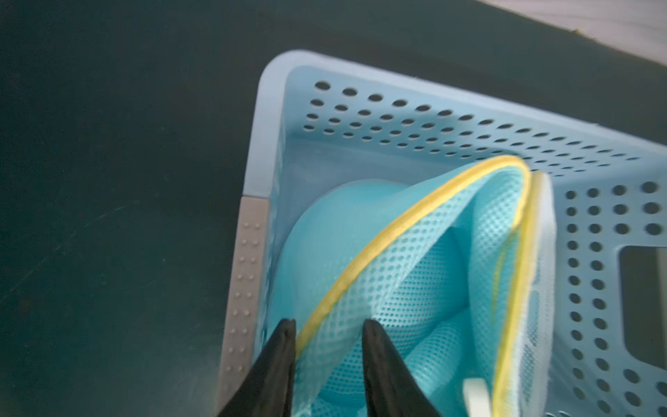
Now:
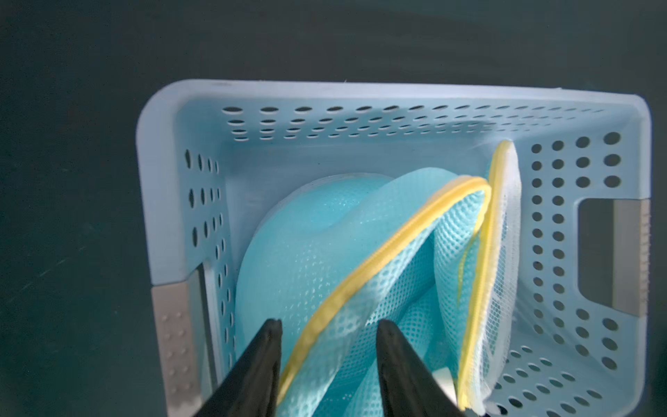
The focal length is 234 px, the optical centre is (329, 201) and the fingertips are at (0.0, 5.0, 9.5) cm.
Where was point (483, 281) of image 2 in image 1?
[521, 280]
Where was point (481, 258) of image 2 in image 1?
[520, 255]
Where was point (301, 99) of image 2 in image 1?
[379, 84]
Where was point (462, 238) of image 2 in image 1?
[500, 234]
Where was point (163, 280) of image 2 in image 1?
[252, 193]
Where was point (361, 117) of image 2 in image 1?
[416, 121]
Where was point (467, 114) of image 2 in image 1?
[507, 138]
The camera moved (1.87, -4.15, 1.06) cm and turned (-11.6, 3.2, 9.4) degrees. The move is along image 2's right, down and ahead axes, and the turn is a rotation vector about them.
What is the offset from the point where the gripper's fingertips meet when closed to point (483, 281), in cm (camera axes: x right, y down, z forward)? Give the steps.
Same point in image 1: (521, 280)
Lens distortion: small
Without the rotation = (521, 280) rotated by (11.6, -3.2, -9.4) degrees = (500, 199)
Disparity in y = 199 − 281 = -82 px
Pixels from centre = 199 − 201 = -2 px
Depth = (focal length × move down − pixels from centre × move ahead) / disparity = (234 × (-4.15) − (-2) × 1.06) / (-82) = (-971.1 − (-2.12)) / (-82) = -968.98 / (-82) = 11.8 cm
Right of the camera ≈ 7.8 cm
Down from the camera ≈ 3.8 cm
From the fingertips = (right, down, depth) − fingertips = (7.8, 3.8, 11.8) − (0.0, 5.0, 9.5) = (7.8, -1.2, 2.3) cm
Is that point where the fingertips would close? no
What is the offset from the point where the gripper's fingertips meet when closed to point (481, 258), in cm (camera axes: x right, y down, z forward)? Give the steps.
Same point in image 1: (520, 255)
Lens distortion: small
Without the rotation = (520, 255) rotated by (11.6, -3.2, -9.4) degrees = (499, 177)
Disparity in y = 177 − 258 = -81 px
Pixels from centre = 177 − 201 = -24 px
Depth = (focal length × move down − pixels from centre × move ahead) / disparity = (234 × (-4.15) − (-24) × 1.06) / (-81) = (-971.1 − (-25.44)) / (-81) = -945.66 / (-81) = 11.7 cm
Right of the camera = (x − centre x) × depth / focal length = (481 − 329) × 11.7 / 234 = 7.6 cm
Down from the camera = (y − centre y) × depth / focal length = (258 − 201) × 11.7 / 234 = 2.9 cm
From the fingertips = (right, down, depth) − fingertips = (7.6, 2.9, 11.7) − (0.0, 5.0, 9.5) = (7.6, -2.1, 2.2) cm
Is that point where the fingertips would close? no
